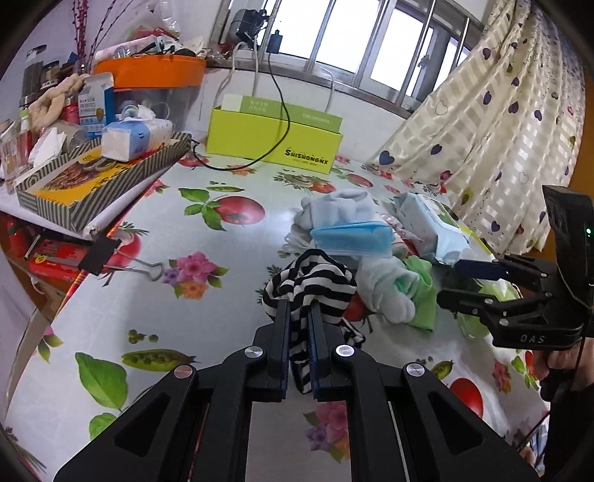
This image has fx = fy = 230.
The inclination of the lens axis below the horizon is 36°.
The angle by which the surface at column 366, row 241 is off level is 88°.
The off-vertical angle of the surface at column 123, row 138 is 9°.
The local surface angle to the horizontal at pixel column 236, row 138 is 89°.
